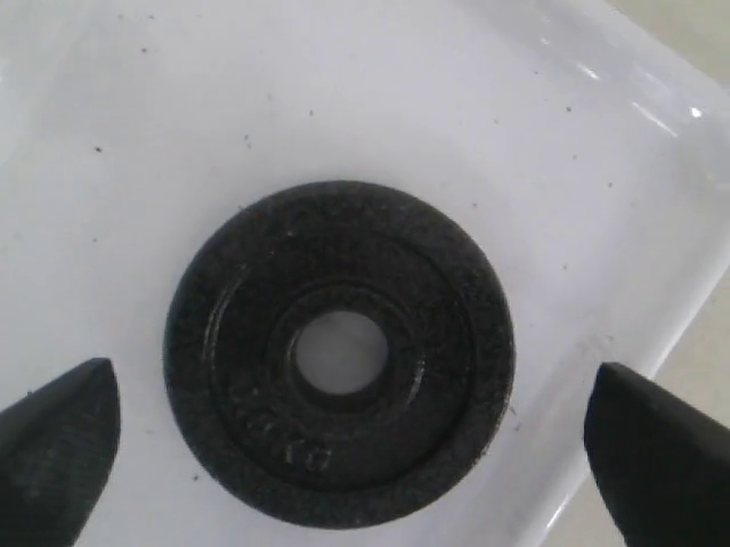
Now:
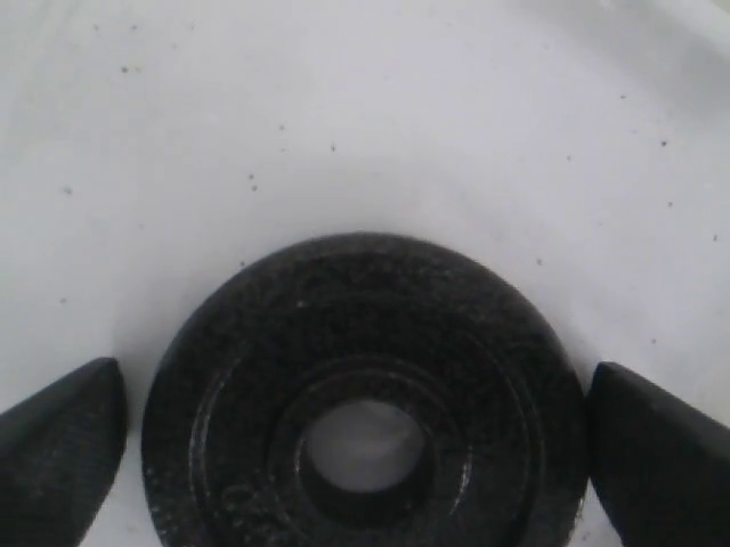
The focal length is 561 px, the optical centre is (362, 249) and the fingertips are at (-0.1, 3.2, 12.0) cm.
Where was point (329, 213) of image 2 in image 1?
[310, 166]
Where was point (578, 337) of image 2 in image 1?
[505, 264]
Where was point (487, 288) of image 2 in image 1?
[434, 220]
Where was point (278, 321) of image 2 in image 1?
[272, 249]
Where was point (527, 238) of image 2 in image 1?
[465, 187]
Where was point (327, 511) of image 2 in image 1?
[313, 402]
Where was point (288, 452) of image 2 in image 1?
[281, 351]
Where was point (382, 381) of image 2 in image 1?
[354, 294]
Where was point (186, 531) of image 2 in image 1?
[200, 419]
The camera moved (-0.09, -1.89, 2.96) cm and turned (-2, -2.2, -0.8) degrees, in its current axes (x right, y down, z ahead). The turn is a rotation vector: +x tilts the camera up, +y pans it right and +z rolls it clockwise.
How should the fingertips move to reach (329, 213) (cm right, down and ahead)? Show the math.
Same point in image 1: (310, 166)
Lens distortion: small
With the camera's turn undone = (310, 166) rotated by (2, 2.2, 0.8) degrees = (333, 146)
Disparity in y = 146 − 213 = -67 px
Pixels from centre = 146 − 249 = -103 px
Depth = (focal length × move down − pixels from centre × move ahead) ÷ disparity = (561 × (-1.89) − (-103) × 2.96) ÷ (-67) = (-1060.29 − (-304.88)) ÷ (-67) = -755.41 ÷ (-67) = 11.3 cm
Right of the camera = (x − centre x) × depth ÷ focal length = (329 − 362) × 11.3 ÷ 561 = -0.7 cm
Down from the camera = (y − centre y) × depth ÷ focal length = (213 − 249) × 11.3 ÷ 561 = -0.7 cm
From the fingertips = (right, down, depth) − fingertips = (-0.7, -0.7, 11.3) − (-0.1, 3.2, 12.0) = (-0.6, -3.9, -0.7) cm
Between the fingers? no
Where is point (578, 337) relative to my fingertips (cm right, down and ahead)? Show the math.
Same point in image 1: (505, 264)
Lens distortion: small
With the camera's turn undone = (505, 264) rotated by (2, 2.2, 0.8) degrees = (528, 247)
Disparity in y = 247 − 337 = -90 px
Pixels from centre = 247 − 249 = -2 px
Depth = (focal length × move down − pixels from centre × move ahead) ÷ disparity = (561 × (-1.89) − (-2) × 2.96) ÷ (-90) = (-1060.29 − (-5.92)) ÷ (-90) = -1054.37 ÷ (-90) = 11.7 cm
Right of the camera = (x − centre x) × depth ÷ focal length = (578 − 362) × 11.7 ÷ 561 = 4.5 cm
Down from the camera = (y − centre y) × depth ÷ focal length = (337 − 249) × 11.7 ÷ 561 = 1.8 cm
From the fingertips = (right, down, depth) − fingertips = (4.5, 1.8, 11.7) − (-0.1, 3.2, 12.0) = (4.6, -1.4, -0.3) cm
Between the fingers? maybe
